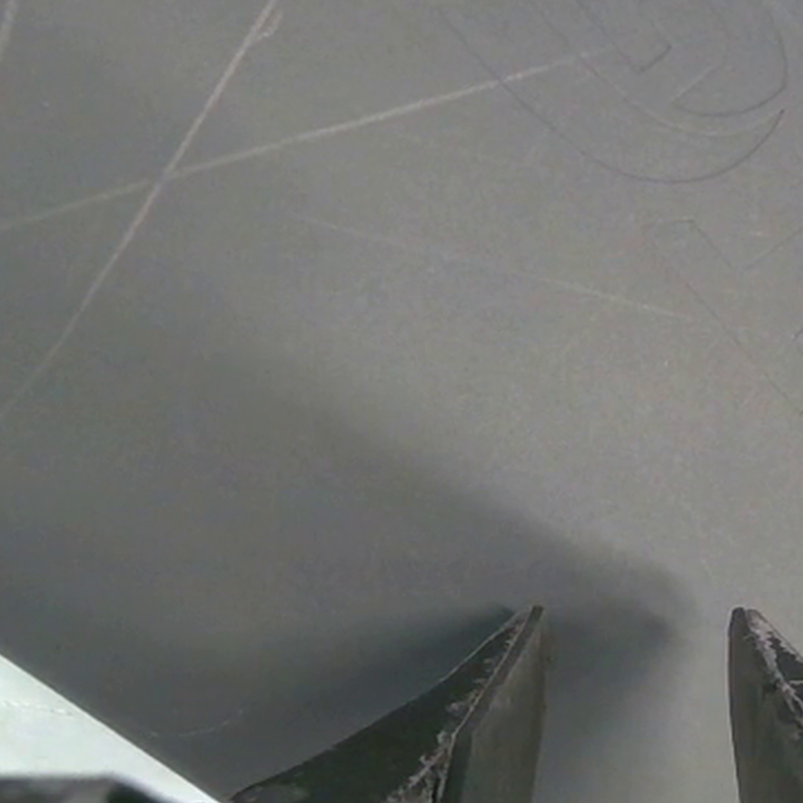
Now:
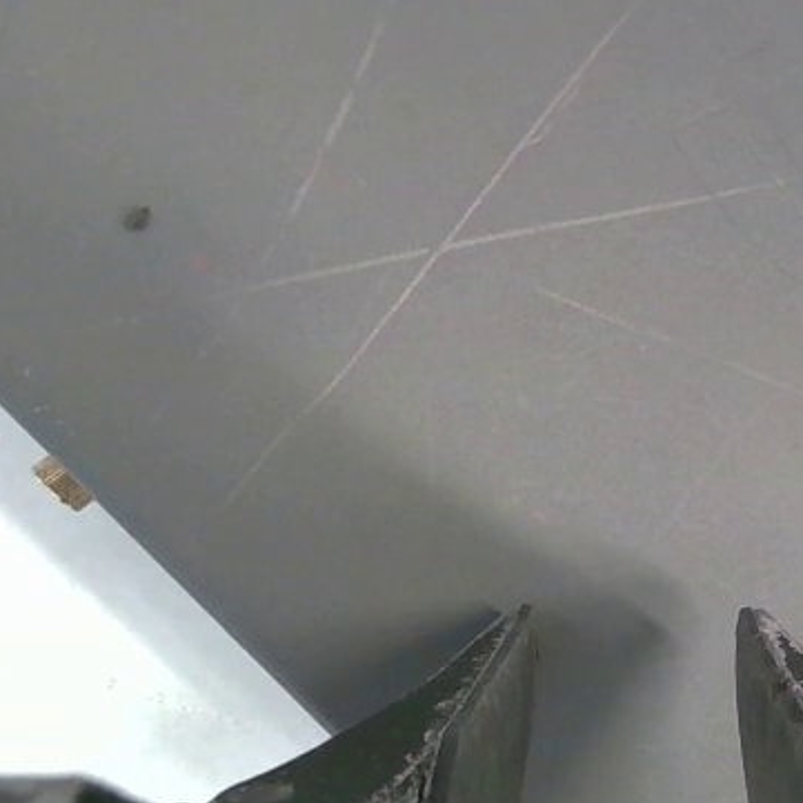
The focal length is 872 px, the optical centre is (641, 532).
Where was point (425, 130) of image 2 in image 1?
[121, 34]
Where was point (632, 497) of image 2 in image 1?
[439, 442]
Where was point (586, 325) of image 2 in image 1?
[358, 251]
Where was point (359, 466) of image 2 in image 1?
[101, 441]
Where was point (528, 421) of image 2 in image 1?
[301, 369]
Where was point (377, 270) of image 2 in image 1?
[86, 212]
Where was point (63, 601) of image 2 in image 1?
out of view
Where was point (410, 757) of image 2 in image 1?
on the gripper
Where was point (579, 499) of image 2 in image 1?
[374, 451]
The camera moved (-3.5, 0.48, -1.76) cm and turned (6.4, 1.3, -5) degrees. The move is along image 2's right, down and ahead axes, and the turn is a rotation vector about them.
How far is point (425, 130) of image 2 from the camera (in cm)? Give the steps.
Match in image 1: (121, 34)
Lens distortion: small
Corrected for the turn = (121, 34) rotated by (-6.4, -1.3, 5) degrees = (164, 109)
Shift in x = 164 - 425 = -261 px
Pixels from centre = 164 - 641 = -477 px
Depth = (focal length * move right - pixels from centre * move ahead) / shift = (872 * (-3.5) - (-477) * (-1.76)) / (-261) = (-3052 - 839.52) / (-261) = -3891.52 / (-261) = 14.9 cm
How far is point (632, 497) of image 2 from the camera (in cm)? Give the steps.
Match in image 1: (439, 442)
Lens distortion: small
Corrected for the turn = (439, 442) rotated by (-6.4, -1.3, 5) degrees = (424, 521)
Shift in x = 424 - 632 = -208 px
Pixels from centre = 424 - 641 = -217 px
Depth = (focal length * move right - pixels from centre * move ahead) / shift = (872 * (-3.5) - (-217) * (-1.76)) / (-208) = (-3052 - 381.92) / (-208) = -3433.92 / (-208) = 16.5 cm
